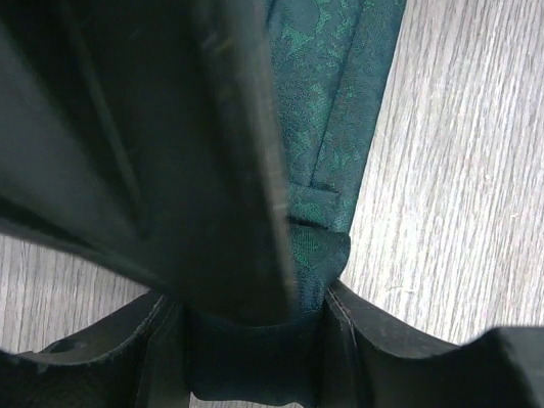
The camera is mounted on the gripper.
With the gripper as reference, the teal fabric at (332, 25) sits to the right.
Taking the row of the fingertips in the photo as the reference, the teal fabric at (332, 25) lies above it.
